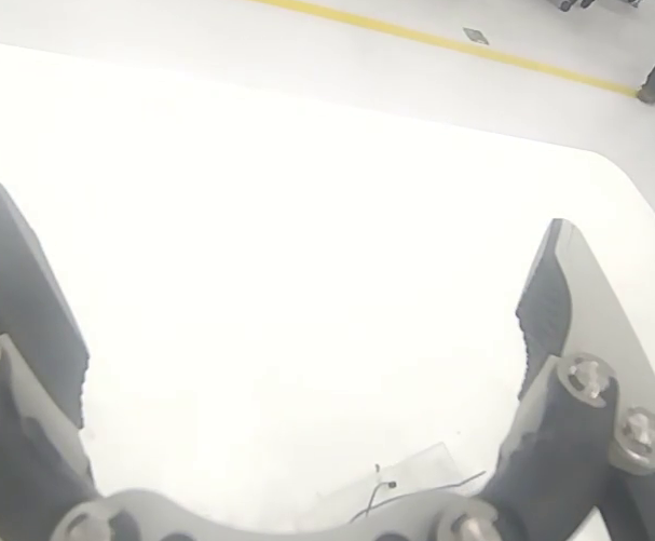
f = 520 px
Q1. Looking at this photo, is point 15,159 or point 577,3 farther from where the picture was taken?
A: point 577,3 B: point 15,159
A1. A

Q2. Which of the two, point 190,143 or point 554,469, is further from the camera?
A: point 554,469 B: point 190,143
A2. B

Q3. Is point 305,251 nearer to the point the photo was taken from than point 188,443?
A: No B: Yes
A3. A

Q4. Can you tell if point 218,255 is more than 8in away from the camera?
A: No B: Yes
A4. B

